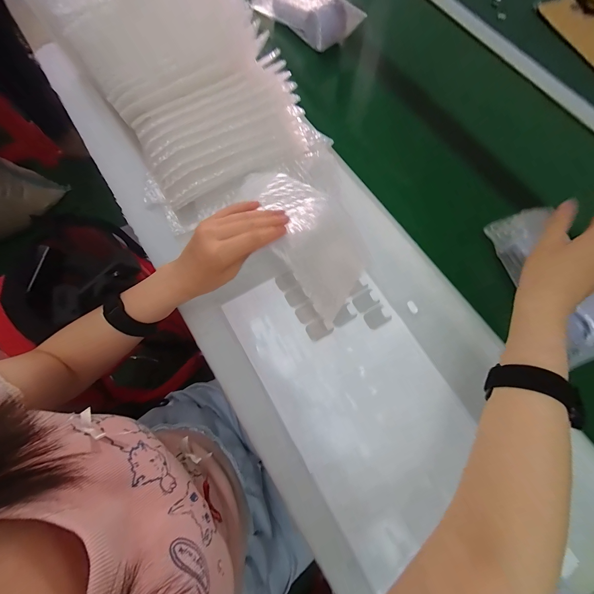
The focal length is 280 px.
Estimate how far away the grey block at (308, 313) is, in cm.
37.2
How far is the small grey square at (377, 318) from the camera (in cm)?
37.0
